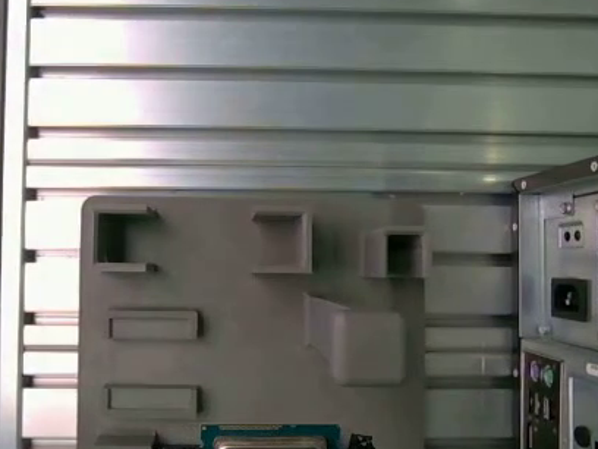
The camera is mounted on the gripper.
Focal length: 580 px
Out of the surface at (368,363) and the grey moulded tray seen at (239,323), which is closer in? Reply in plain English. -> I'd say the surface at (368,363).
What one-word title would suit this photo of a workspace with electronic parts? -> Hardware
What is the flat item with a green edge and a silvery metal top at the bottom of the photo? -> It looks like a computer processor chip.
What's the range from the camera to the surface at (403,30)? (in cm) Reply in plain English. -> Maybe 39.7 cm.
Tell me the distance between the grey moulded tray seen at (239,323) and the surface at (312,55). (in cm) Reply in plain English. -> Roughly 18.1 cm.
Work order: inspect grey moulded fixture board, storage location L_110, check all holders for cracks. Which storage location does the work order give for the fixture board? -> The work order gives the storage location as L_110.
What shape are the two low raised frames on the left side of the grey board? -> They are long rectangles.
